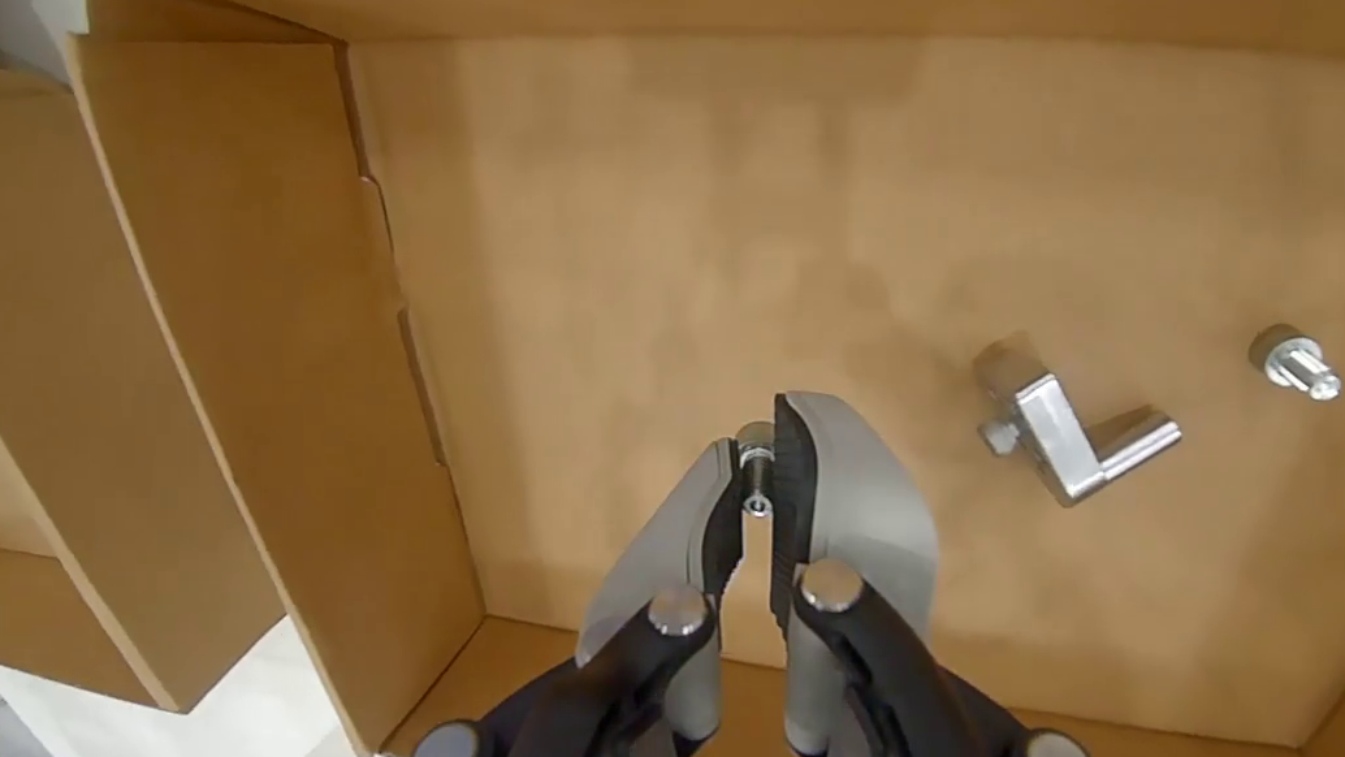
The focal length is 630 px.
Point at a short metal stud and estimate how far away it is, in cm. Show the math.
Position in the image: (1293, 360)
Edges: (1254, 340), (1341, 386)
Apparent span = sqrt((1341 - 1254)^2 + (386 - 340)^2) = 98 px
Actual span ≈ 2.1 cm
Distance from the camera = focal length * actual span / apparent span = 630 * 2.1 / 98 = 13.5 cm
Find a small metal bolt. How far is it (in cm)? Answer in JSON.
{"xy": [757, 484], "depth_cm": 12.2}
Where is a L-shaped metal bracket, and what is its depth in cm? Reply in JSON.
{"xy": [1056, 433], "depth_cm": 14.5}
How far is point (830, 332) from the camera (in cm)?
16.8
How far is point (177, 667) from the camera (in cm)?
21.3
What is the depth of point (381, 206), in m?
0.173
